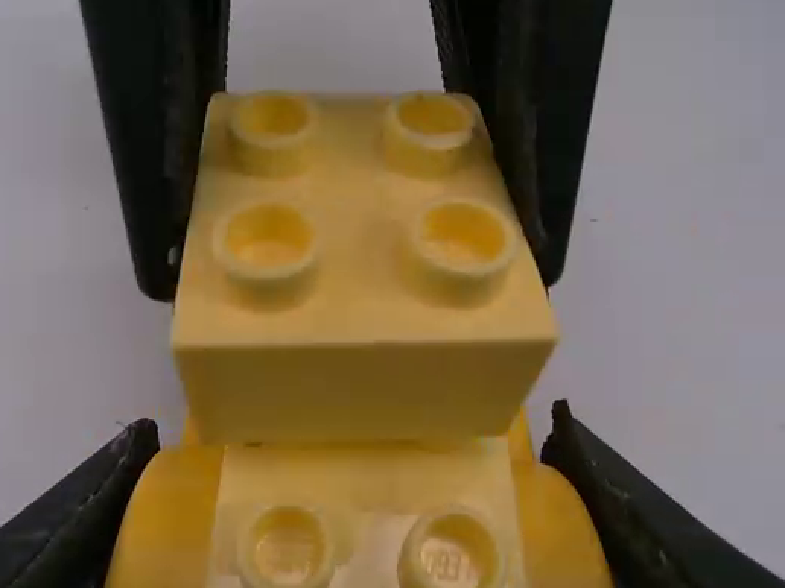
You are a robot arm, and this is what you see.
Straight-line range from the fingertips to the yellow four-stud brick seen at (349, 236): 5.1 cm.
